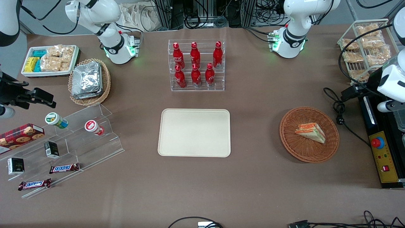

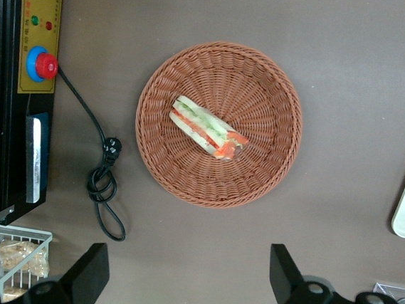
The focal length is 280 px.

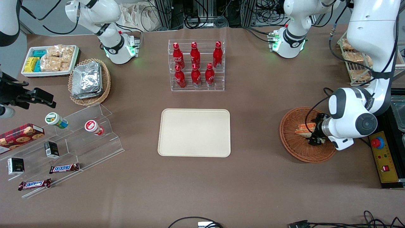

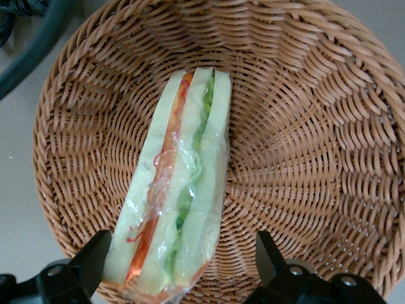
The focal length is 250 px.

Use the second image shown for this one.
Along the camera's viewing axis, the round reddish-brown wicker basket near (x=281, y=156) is 0.506 meters out.
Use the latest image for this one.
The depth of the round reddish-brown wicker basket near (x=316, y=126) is 0.191 meters.
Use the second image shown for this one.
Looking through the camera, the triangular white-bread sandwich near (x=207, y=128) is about 0.440 meters away.
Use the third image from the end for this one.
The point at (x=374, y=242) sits 0.572 meters from the camera.
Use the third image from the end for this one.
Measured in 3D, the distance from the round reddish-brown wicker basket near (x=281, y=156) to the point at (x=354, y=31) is 0.259 meters.
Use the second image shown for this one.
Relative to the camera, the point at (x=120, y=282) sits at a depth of 0.633 meters.
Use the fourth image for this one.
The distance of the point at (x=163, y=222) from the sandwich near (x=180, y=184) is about 0.023 meters.
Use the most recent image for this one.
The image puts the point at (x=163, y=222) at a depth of 0.126 meters.
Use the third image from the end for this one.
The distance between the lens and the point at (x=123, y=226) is 0.603 meters.
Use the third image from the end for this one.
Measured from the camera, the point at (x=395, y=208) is 0.553 meters away.
